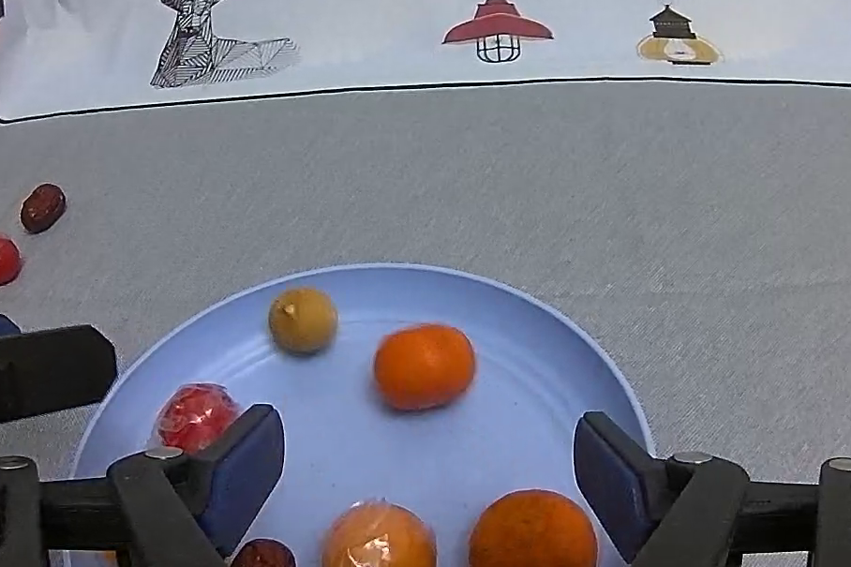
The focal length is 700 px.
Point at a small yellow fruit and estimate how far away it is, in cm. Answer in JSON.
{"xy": [303, 317], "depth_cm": 28.2}
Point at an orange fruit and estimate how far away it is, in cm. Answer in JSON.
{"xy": [427, 364], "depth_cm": 25.3}
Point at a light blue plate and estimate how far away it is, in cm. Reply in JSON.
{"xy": [448, 460], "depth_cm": 24.5}
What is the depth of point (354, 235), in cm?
36.2
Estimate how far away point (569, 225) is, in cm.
35.3
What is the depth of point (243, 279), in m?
0.341
